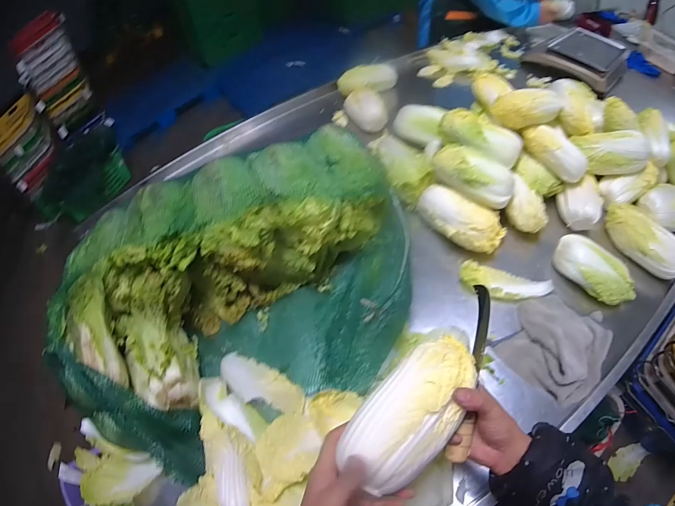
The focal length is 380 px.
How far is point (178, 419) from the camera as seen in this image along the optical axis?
549 millimetres

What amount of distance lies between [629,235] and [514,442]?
575 millimetres

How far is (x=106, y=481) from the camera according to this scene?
51.5 cm

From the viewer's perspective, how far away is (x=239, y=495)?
1.433 ft

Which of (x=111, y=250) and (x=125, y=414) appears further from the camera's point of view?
(x=111, y=250)

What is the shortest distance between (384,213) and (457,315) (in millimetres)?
237

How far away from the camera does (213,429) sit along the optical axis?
1.763 ft

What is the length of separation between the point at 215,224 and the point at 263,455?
1.211 feet

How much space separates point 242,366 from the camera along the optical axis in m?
0.609

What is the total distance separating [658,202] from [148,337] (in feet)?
3.554

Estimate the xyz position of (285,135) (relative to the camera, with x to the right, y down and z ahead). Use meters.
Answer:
(-0.162, -0.349, 1.085)

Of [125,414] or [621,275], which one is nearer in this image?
[125,414]

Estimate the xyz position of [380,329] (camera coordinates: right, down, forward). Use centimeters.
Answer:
(6.7, 12.2, 59.0)

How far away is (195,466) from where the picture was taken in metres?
0.590

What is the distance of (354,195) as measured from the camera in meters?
0.657

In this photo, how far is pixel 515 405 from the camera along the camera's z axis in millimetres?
535

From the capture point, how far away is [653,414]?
0.816 metres

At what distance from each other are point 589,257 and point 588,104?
0.388 meters

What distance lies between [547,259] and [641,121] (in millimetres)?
479

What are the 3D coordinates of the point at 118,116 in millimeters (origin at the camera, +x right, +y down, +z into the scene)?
(-2229, -1325, 3112)
